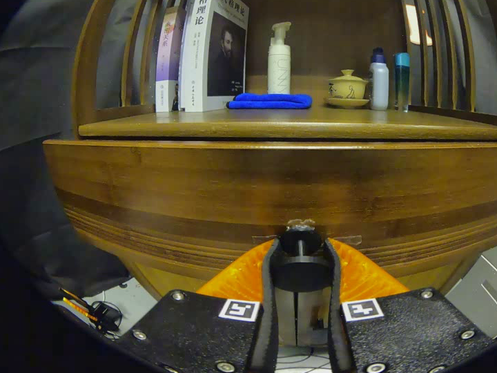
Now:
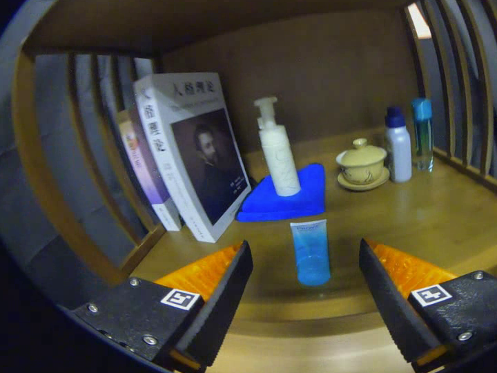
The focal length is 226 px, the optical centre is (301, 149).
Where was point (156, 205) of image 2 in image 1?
[160, 82]
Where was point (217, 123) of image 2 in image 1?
[239, 35]
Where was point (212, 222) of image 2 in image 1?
[208, 93]
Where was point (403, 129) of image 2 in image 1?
[384, 64]
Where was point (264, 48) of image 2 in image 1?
[289, 4]
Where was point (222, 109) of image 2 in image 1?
[244, 30]
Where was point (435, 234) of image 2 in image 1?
[405, 119]
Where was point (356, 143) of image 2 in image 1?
[344, 71]
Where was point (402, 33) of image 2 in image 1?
[396, 15]
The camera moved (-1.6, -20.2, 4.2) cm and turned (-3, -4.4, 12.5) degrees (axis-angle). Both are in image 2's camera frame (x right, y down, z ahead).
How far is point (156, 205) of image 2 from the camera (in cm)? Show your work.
Match in image 1: (160, 82)
Lens distortion: too large to triangulate
Depth by eye ≈ 30.1 cm
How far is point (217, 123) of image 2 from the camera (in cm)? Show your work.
Match in image 1: (239, 35)
Lens distortion: too large to triangulate
Depth by eye ≈ 34.8 cm
